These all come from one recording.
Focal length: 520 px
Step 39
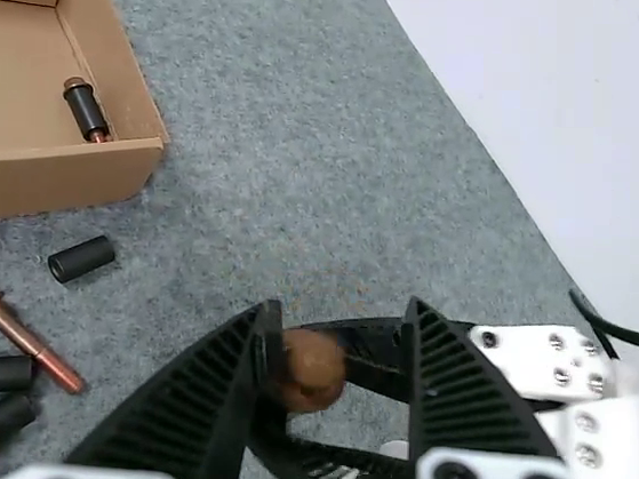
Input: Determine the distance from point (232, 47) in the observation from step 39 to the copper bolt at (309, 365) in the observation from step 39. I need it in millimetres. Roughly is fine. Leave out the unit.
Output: 488
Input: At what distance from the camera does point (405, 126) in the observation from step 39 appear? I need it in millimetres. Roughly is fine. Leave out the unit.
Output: 622
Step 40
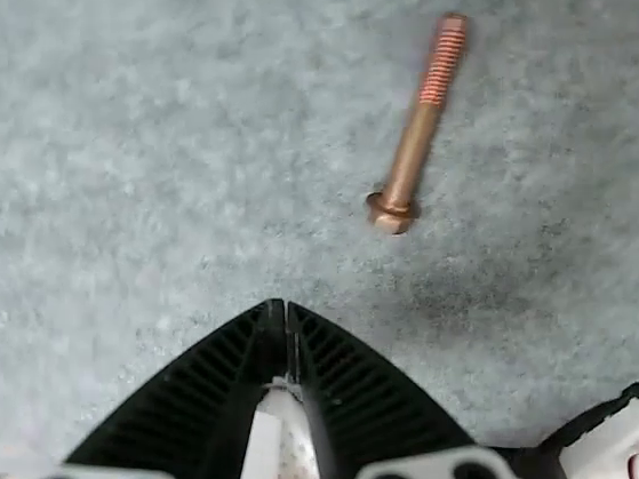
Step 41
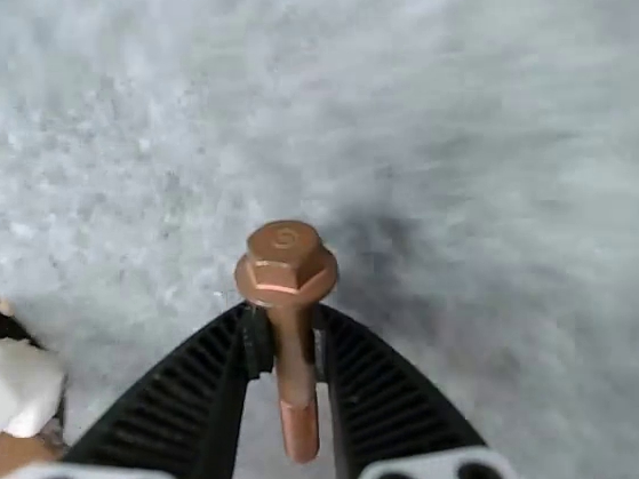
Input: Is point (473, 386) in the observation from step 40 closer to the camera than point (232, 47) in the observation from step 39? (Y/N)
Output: Y.
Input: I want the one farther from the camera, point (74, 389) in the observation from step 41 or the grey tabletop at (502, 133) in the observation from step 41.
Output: point (74, 389) in the observation from step 41
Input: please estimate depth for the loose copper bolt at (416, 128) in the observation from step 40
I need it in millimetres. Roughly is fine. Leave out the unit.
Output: 179
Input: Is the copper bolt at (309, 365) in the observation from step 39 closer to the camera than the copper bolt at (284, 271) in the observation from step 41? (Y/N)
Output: N.
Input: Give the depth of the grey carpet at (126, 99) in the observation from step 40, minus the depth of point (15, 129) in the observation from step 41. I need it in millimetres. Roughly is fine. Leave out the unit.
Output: 41
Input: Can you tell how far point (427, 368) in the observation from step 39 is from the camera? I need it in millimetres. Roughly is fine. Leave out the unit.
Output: 102
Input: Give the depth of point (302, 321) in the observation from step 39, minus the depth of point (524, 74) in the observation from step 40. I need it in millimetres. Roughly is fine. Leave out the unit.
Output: 227
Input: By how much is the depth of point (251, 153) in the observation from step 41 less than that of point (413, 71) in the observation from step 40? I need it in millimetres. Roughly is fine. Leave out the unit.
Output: 53
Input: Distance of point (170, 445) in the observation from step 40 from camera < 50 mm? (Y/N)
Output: N.
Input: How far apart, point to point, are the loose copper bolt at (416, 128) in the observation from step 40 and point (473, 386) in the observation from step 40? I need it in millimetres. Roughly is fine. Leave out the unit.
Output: 137
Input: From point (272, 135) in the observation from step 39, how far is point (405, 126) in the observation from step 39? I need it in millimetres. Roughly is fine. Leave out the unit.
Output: 193
